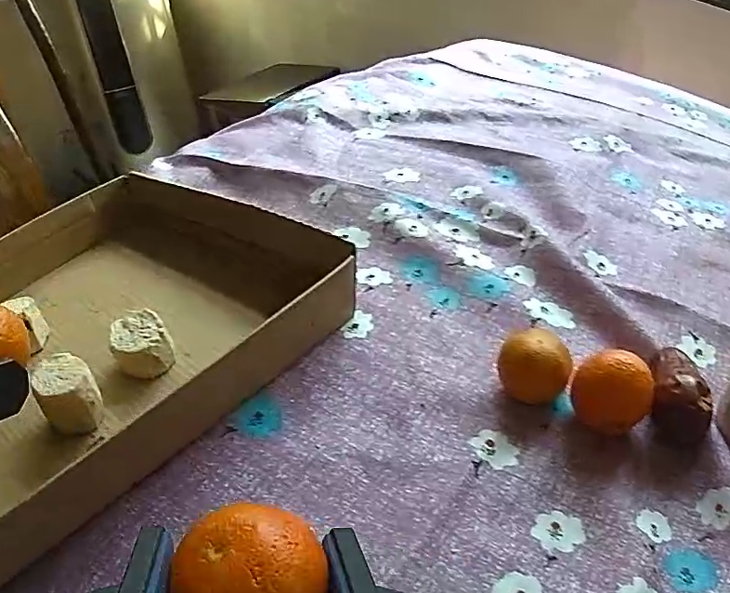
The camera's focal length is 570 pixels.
Depth estimate for the spot at pixel 539,3, please. Use metres.
Answer: The camera is 1.21 m from the spot at pixel 539,3.
Depth estimate for the spot at pixel 61,118, please. Use metres.
Answer: The camera is 1.87 m from the spot at pixel 61,118.
Depth estimate for the spot at pixel 192,47, please. Use metres.
Answer: The camera is 1.96 m from the spot at pixel 192,47.
Depth estimate for the spot at pixel 580,244, please. Use metres.
Answer: The camera is 0.33 m from the spot at pixel 580,244.
Depth estimate for the spot at pixel 151,379, please. Use metres.
Answer: The camera is 0.25 m from the spot at pixel 151,379.
Depth estimate for the spot at pixel 226,63, please. Use metres.
Answer: The camera is 1.93 m from the spot at pixel 226,63.
